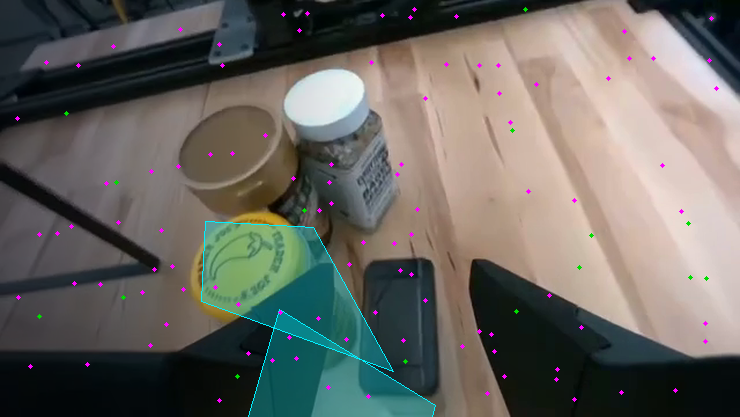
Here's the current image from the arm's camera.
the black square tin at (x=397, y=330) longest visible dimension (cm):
5.6
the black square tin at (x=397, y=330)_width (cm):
3.1
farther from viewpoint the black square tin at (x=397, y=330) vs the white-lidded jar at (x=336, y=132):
white-lidded jar
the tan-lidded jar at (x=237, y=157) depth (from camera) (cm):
18.7
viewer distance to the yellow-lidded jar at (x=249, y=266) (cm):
14.9
